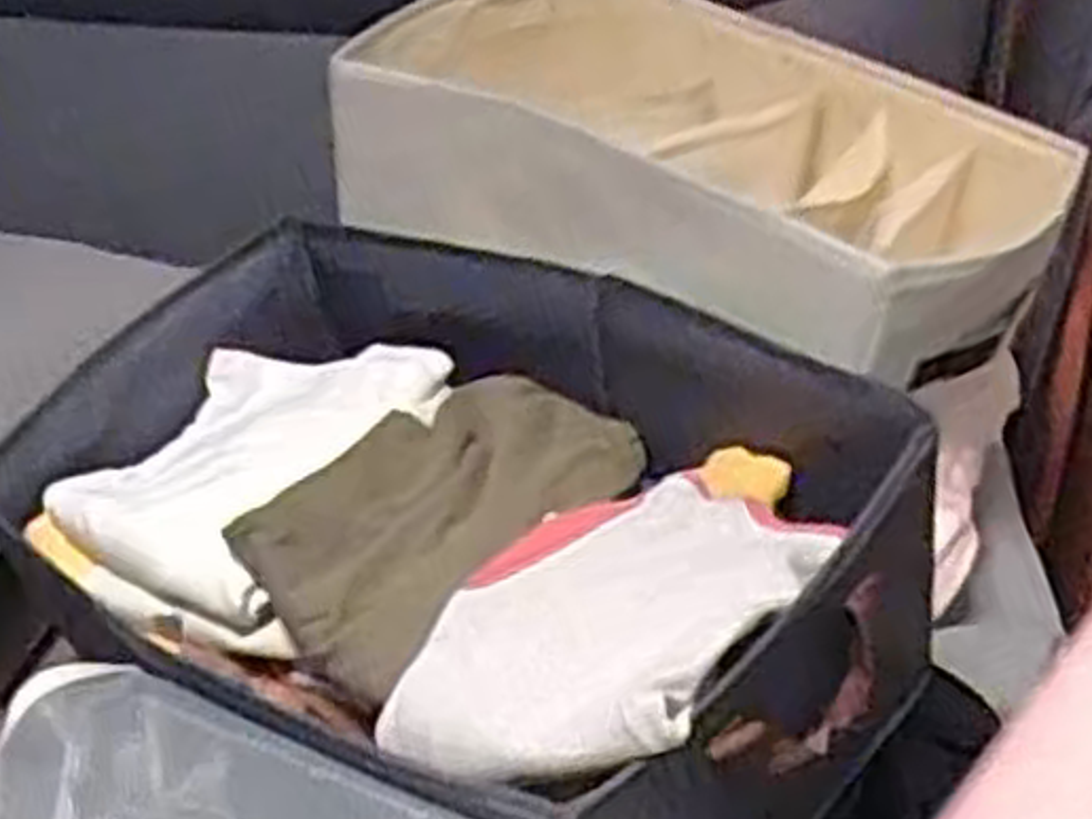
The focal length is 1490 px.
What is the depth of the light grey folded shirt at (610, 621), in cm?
69.2
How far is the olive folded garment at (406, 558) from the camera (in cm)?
82.6
